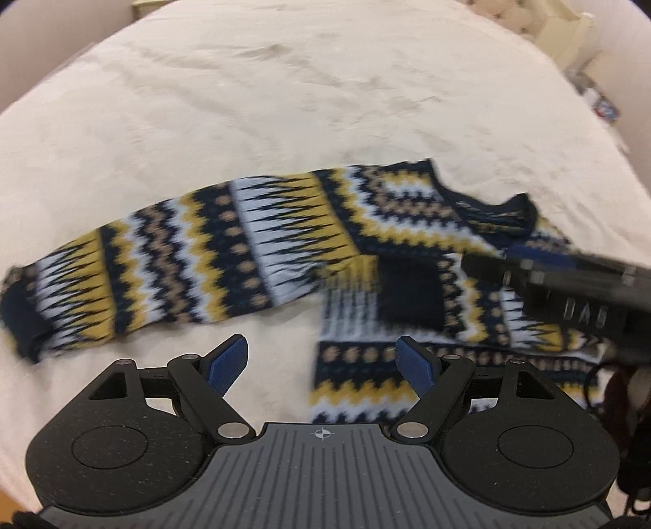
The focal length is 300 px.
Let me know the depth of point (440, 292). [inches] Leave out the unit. 10.3
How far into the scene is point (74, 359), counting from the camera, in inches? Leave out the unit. 7.3
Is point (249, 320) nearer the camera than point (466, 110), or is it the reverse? point (249, 320)
